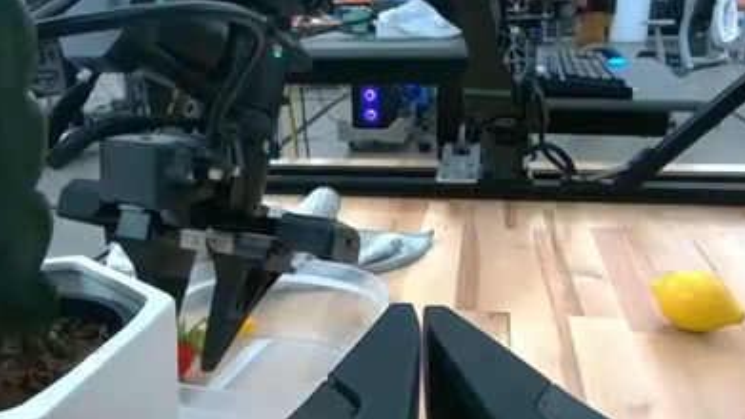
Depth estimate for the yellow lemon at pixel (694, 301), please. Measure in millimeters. That's 469 mm.
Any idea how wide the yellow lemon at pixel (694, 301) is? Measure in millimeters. That'd be about 52 mm.
